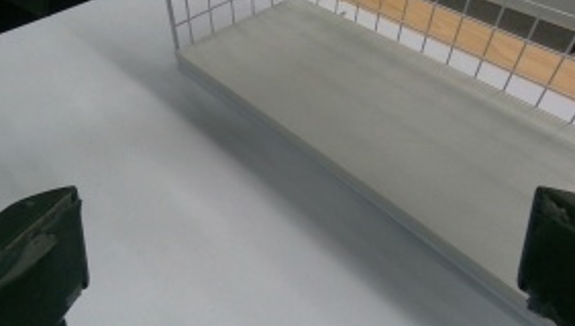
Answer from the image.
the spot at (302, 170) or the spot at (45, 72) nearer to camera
spot at (302, 170)

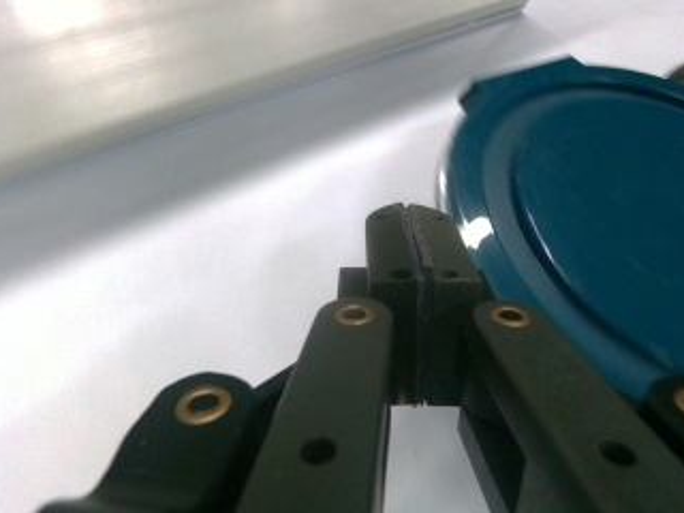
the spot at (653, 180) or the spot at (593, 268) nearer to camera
spot at (593, 268)

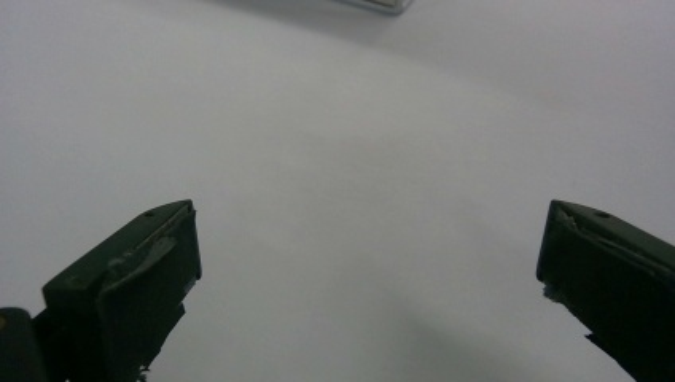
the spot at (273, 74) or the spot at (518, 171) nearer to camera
spot at (518, 171)

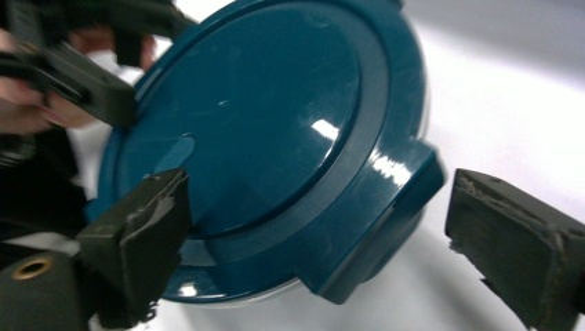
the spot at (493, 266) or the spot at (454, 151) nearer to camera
spot at (493, 266)

